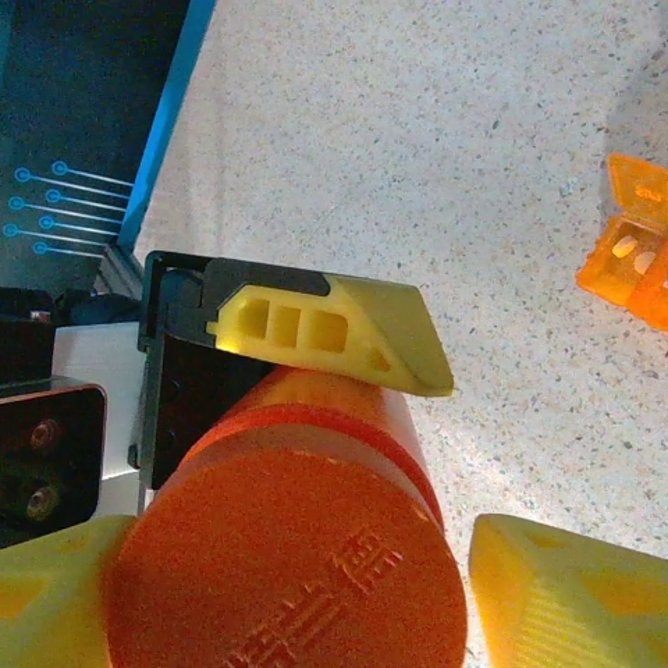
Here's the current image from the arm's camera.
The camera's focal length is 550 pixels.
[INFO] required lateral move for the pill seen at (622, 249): Right
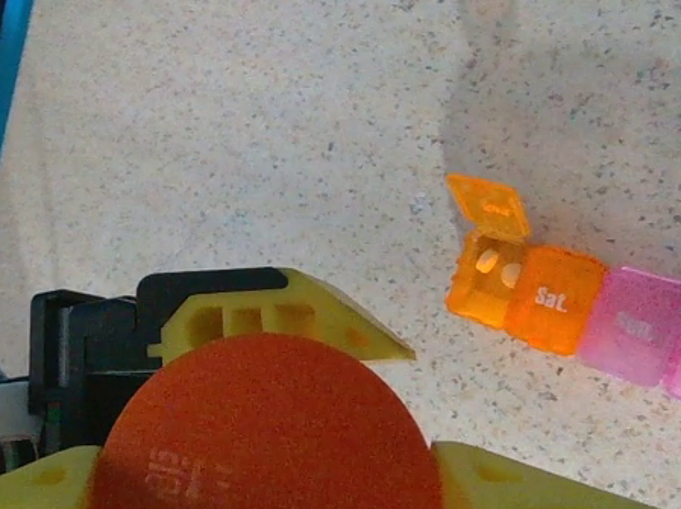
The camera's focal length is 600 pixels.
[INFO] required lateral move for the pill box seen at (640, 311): Right
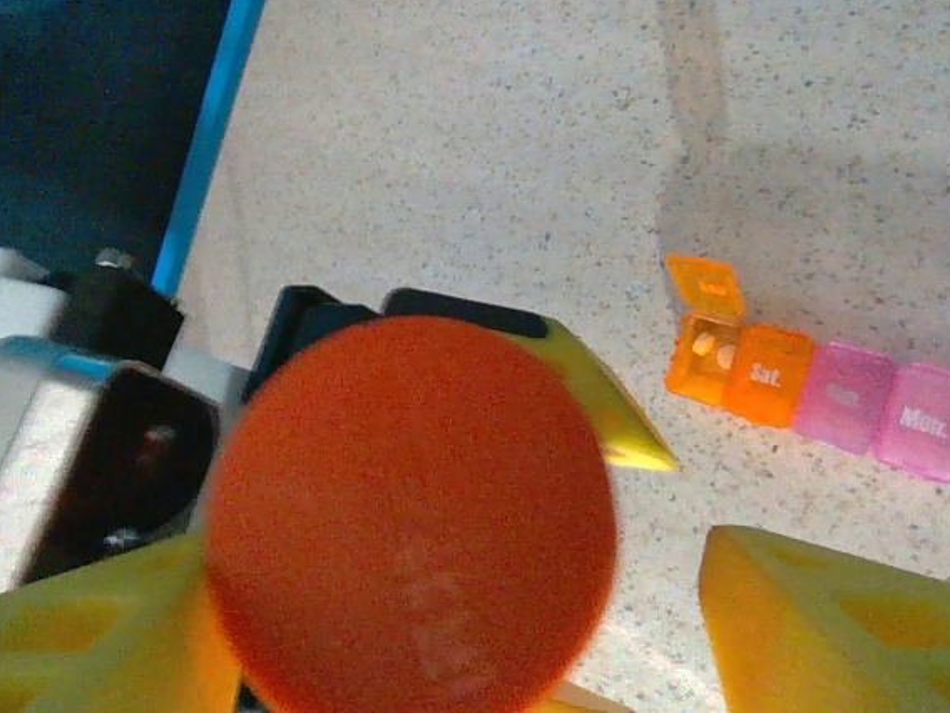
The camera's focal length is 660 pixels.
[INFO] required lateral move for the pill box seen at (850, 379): Right
